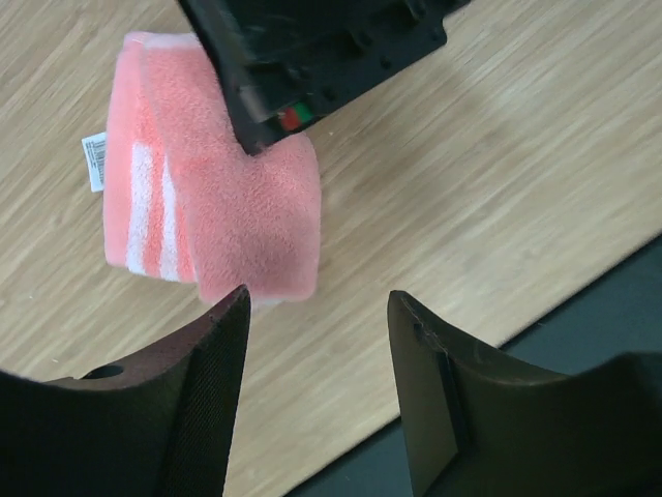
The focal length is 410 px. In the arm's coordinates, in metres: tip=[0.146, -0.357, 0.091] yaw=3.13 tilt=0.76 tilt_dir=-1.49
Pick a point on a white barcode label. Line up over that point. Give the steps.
White barcode label: at (93, 144)
Spot straight below the gripper: (336, 267)
Offset right in the image ≈ -0.137 m
Offset up in the image ≈ 0.068 m
Image right, in the arm's axes = (cos(yaw), sin(yaw)) = (cos(3.13), sin(3.13)) = (-1.000, 0.012)
Image up, in the arm's axes = (-sin(yaw), cos(yaw)) = (-0.012, -1.000)
Move = offset right × image right + offset up × image up = -0.137 × (-1.000, 0.012) + 0.068 × (-0.012, -1.000) = (0.136, -0.070) m
Goal = tip + move = (0.146, -0.357) + (0.136, -0.070) = (0.282, -0.427) m
Length of the move = √(0.136² + (-0.070)²) = 0.153 m
Lined up already (within 0.02 m)? 0.153 ≥ 0.02, so no
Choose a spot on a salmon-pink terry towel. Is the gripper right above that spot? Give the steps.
Salmon-pink terry towel: at (214, 216)
Spot straight below the gripper: (336, 267)
Offset right in the image ≈ -0.050 m
Offset up in the image ≈ 0.029 m
Image right, in the arm's axes = (cos(yaw), sin(yaw)) = (cos(3.13), sin(3.13)) = (-1.000, 0.012)
Image up, in the arm's axes = (-sin(yaw), cos(yaw)) = (-0.012, -1.000)
Move = offset right × image right + offset up × image up = -0.050 × (-1.000, 0.012) + 0.029 × (-0.012, -1.000) = (0.050, -0.030) m
Goal = tip + move = (0.146, -0.357) + (0.050, -0.030) = (0.196, -0.387) m
Length of the move = √(0.050² + (-0.030)²) = 0.058 m
Lined up (within 0.02 m)? 0.058 ≥ 0.02, so no
